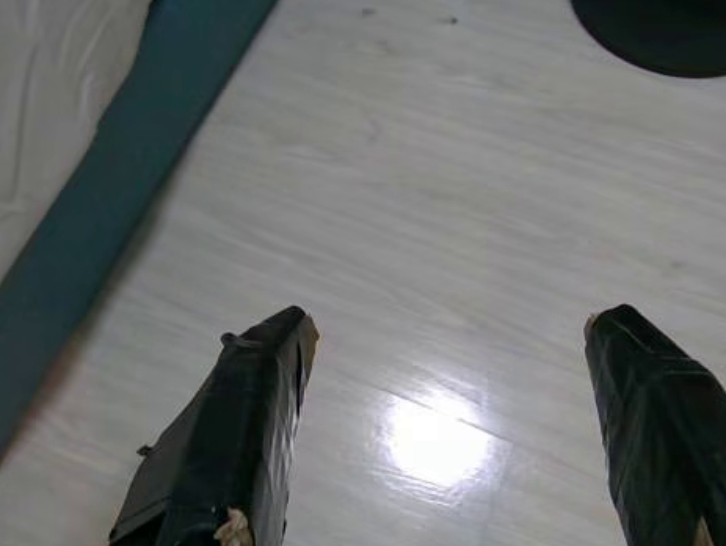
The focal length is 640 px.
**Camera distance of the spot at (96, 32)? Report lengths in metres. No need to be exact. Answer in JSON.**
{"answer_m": 0.61}

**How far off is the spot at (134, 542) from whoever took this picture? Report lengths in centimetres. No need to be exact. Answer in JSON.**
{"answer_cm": 6}

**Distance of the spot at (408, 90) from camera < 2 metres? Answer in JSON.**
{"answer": true}

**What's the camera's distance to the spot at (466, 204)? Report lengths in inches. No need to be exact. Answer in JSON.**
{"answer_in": 32}

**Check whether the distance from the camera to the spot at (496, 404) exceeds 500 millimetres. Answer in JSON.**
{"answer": true}

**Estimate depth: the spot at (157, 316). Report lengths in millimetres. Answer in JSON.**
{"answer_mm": 822}

